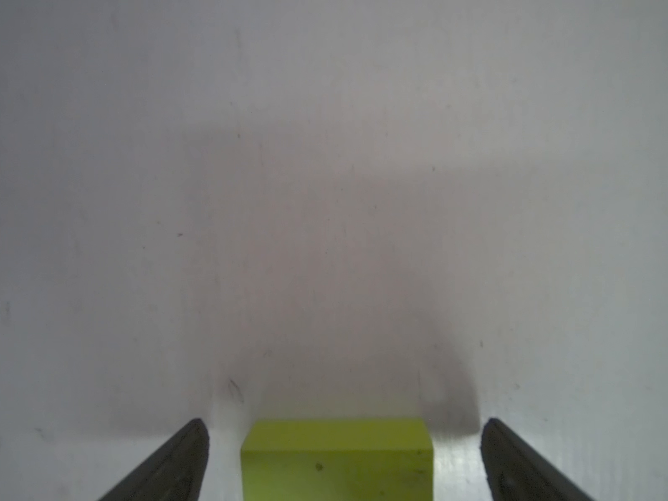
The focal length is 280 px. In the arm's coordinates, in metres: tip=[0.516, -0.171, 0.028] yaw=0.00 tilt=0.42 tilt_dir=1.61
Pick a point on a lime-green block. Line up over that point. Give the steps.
Lime-green block: at (336, 459)
Going straight down, the gripper lands at: (330, 424)
Offset right in the image: about 0.002 m
Offset up in the image: about -0.004 m
Image right, in the arm's axes = (cos(yaw), sin(yaw)) = (cos(0.00), sin(0.00)) = (1.000, 0.000)
Image up, in the arm's axes = (-sin(yaw), cos(yaw)) = (0.000, 1.000)
Move = offset right * image right + offset up * image up = 0.002 * (1.000, 0.000) + (-0.004) * (0.000, 1.000) = (0.002, -0.004) m
New position = tip + move = (0.516, -0.171) + (0.002, -0.004) = (0.518, -0.175) m
Distance to move = sqrt(0.002^2 + (-0.004)^2) = 0.004 m
Lined up before moving (within 0.02 m)? 0.004 < 0.02, so yes
